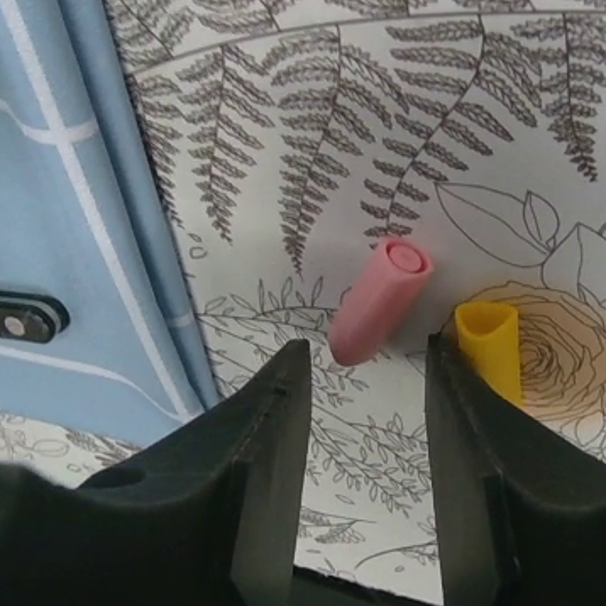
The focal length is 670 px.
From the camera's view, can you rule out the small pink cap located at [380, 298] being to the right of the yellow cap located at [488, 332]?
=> yes
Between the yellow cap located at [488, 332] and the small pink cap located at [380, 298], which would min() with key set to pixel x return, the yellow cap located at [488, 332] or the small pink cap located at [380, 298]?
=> the small pink cap
